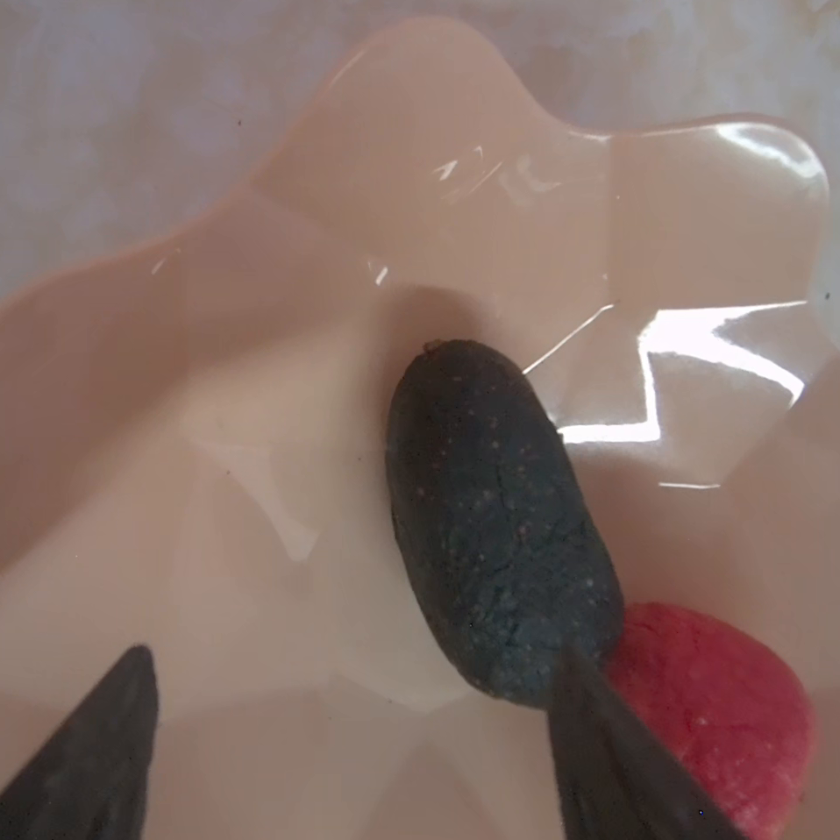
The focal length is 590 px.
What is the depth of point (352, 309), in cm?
15.1
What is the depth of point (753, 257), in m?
0.154
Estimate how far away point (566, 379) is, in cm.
18.1
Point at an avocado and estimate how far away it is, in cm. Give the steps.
Location: (501, 548)
Opposite edges: (403, 559), (578, 487)
Apparent size = √((578 − 403)² + (559 − 487)²) = 189 px
Physical size ≈ 4.6 cm
Depth = focal length × physical size / apparent size = 590 × 4.6 / 189 = 14.4 cm
